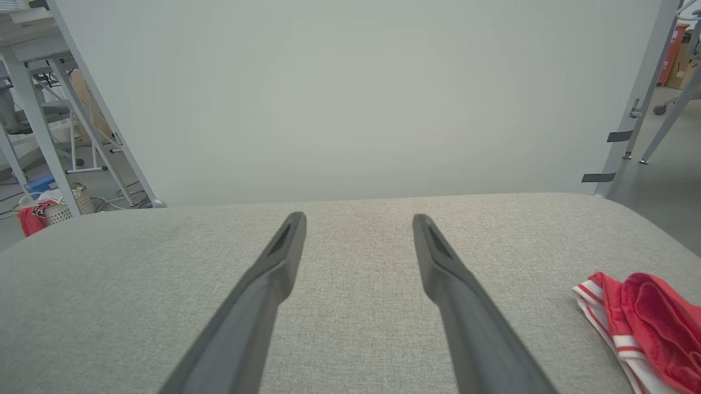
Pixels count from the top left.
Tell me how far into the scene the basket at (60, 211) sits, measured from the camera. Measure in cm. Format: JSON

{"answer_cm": 118.9}

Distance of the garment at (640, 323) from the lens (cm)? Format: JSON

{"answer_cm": 19.0}

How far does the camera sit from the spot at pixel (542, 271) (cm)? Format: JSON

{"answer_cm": 27.1}

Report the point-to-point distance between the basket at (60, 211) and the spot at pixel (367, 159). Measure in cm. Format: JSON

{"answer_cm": 150.3}

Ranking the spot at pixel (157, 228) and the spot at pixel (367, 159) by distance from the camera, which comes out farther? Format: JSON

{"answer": "spot at pixel (367, 159)"}

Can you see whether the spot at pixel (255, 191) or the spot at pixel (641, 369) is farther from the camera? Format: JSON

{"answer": "spot at pixel (255, 191)"}

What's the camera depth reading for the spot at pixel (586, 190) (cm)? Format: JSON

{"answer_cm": 58.2}

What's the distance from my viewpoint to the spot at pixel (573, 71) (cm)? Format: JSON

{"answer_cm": 47.0}

